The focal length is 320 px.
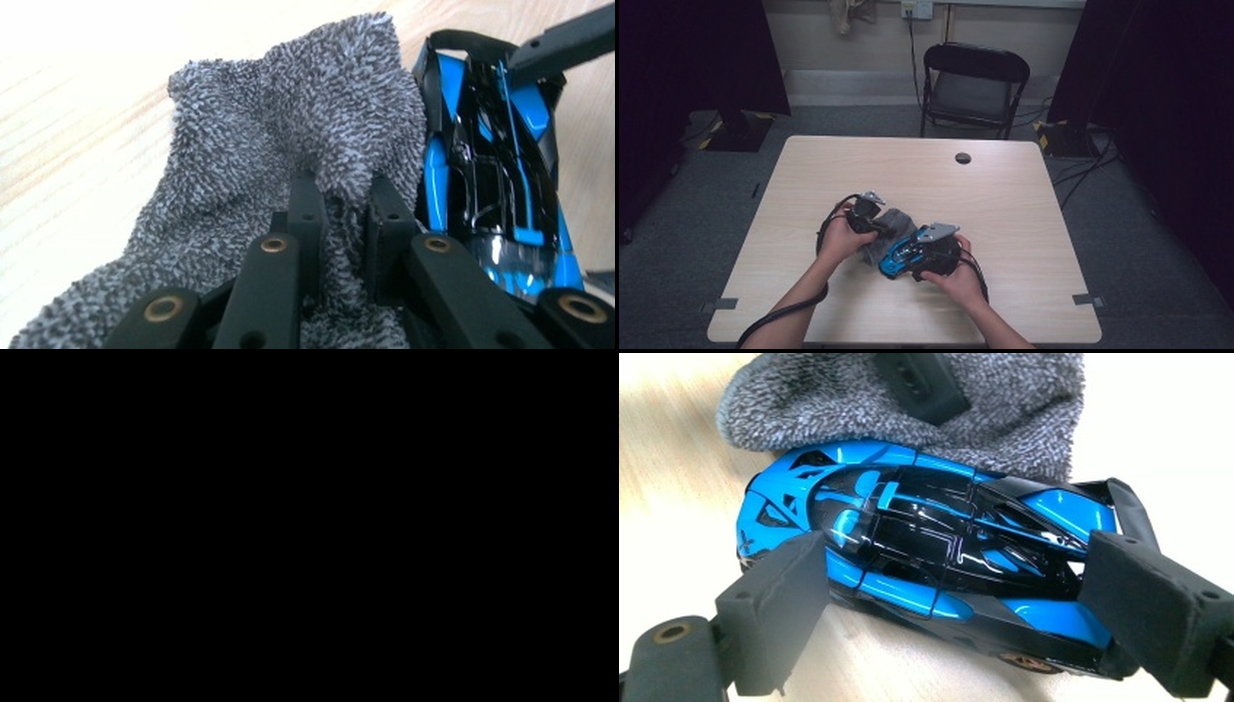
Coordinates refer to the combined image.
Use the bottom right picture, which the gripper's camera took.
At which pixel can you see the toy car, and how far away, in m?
[923,549], 0.098 m

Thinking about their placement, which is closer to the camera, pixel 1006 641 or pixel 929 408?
pixel 1006 641

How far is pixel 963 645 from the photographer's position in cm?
10.3

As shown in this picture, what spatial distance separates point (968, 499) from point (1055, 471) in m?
0.043

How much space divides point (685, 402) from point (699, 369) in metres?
0.030

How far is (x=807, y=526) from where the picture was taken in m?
0.111

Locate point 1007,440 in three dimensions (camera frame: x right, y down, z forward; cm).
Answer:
(3.4, -3.5, 12.9)

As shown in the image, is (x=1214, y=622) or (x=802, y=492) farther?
(x=802, y=492)

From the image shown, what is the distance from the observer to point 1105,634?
0.082 metres

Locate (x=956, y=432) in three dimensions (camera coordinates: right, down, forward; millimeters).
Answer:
(13, -40, 133)

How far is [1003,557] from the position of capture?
99 mm

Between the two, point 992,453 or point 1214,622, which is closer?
point 1214,622

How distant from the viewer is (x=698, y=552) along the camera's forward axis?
0.130 metres

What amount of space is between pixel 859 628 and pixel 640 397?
18.3 cm

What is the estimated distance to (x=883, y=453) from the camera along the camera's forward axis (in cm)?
12.8

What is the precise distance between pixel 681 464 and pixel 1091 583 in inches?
7.21

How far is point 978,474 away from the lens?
0.119m

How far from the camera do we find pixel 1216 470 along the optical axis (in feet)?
0.531
